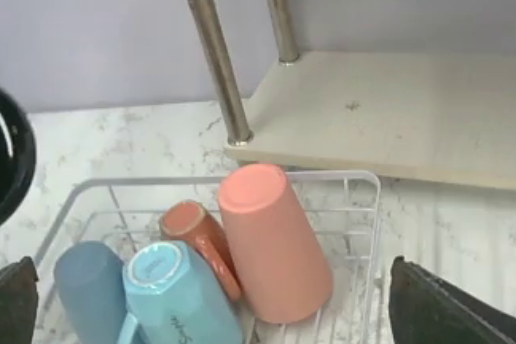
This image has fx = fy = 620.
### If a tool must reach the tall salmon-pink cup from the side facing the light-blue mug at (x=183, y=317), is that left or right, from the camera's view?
Left.

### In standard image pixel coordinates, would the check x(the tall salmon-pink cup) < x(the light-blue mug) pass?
No.

